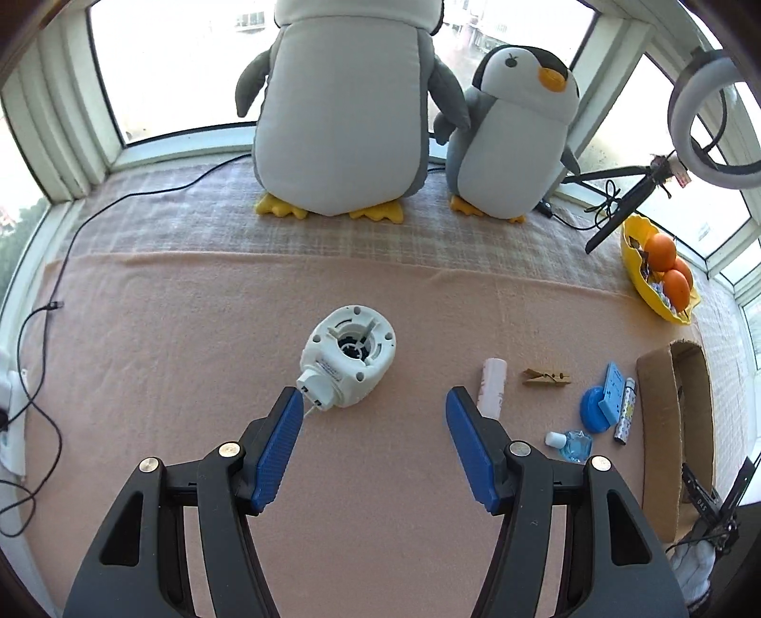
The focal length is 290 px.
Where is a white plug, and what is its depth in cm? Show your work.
Location: (350, 351)
Endpoints: (313, 331), (375, 385)
Size in the image = √((375 − 313)² + (385 − 331)²) = 82 px
Real size ≈ 5.0 cm
Distance from the camera = focal length × real size ÷ size in the image = 290 × 5.0 ÷ 82 = 17.7 cm
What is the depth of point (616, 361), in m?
0.262
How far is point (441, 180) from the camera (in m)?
0.336
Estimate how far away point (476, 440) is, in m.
0.080
